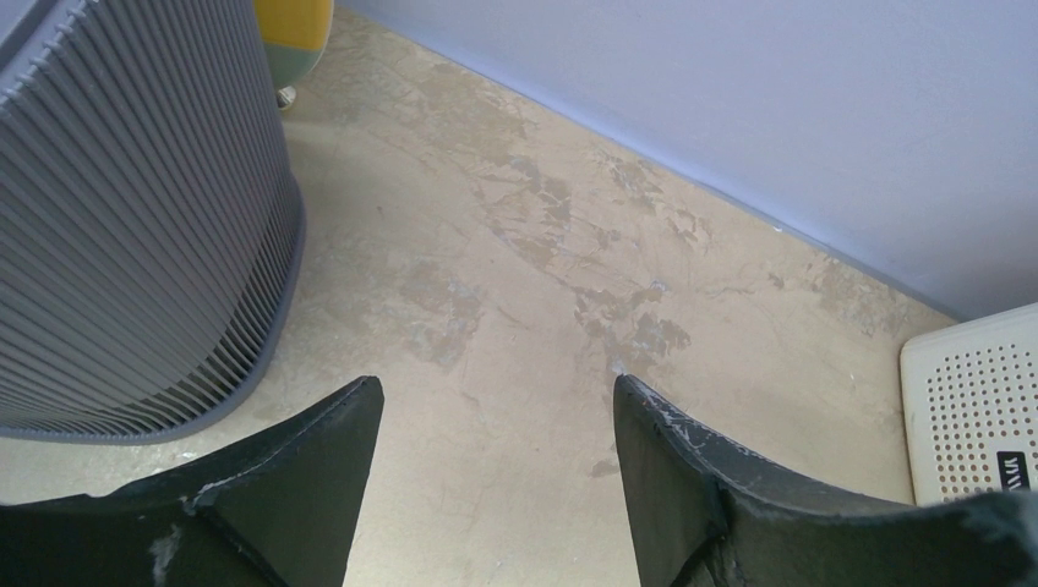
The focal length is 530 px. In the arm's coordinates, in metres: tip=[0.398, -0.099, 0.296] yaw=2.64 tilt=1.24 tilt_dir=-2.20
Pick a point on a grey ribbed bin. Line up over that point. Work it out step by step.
Grey ribbed bin: pixel (153, 207)
Where the gripper would land: (383, 460)
Gap right in the picture ≈ -0.119 m
Gap up in the picture ≈ 0.075 m
Picture right, in the arm's axes = (cos(yaw), sin(yaw)) = (cos(2.64), sin(2.64)) = (-0.877, 0.481)
Picture up, in the arm's axes = (-sin(yaw), cos(yaw)) = (-0.481, -0.877)
Move = gap right × picture right + gap up × picture up = -0.119 × (-0.877, 0.481) + 0.075 × (-0.481, -0.877) = (0.068, -0.123) m
Target = tip + move = (0.398, -0.099) + (0.068, -0.123) = (0.466, -0.222) m
Distance to move = √(0.068² + (-0.123)²) = 0.141 m
Lined up to begin with (within 0.02 m)? 0.141 ≥ 0.02, so no
